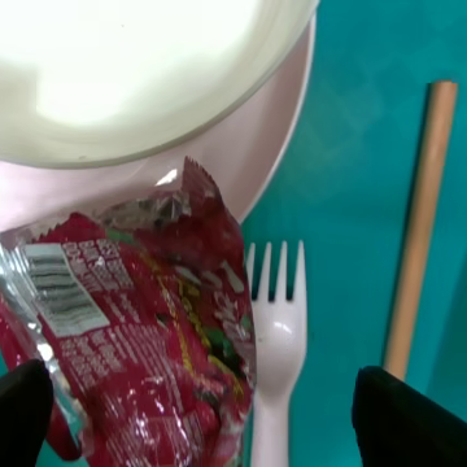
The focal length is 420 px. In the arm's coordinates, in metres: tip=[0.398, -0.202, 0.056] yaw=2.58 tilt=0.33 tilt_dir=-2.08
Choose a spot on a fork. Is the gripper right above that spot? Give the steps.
Fork: at (278, 313)
Going straight down, the gripper lands at: (200, 364)
Gap right in the picture ≈ 0.026 m
Gap up in the picture ≈ 0.001 m
Picture right, in the arm's axes = (cos(yaw), sin(yaw)) = (cos(2.58), sin(2.58)) = (-0.846, 0.533)
Picture up, in the arm's axes = (-sin(yaw), cos(yaw)) = (-0.533, -0.846)
Move = gap right × picture right + gap up × picture up = 0.026 × (-0.846, 0.533) + 0.001 × (-0.533, -0.846) = (-0.023, 0.013) m
New position = tip + move = (0.398, -0.202) + (-0.023, 0.013) = (0.375, -0.189) m
Length of the move = √((-0.023)² + 0.013²) = 0.026 m
Lined up (within 0.02 m)? 0.026 ≥ 0.02, so no
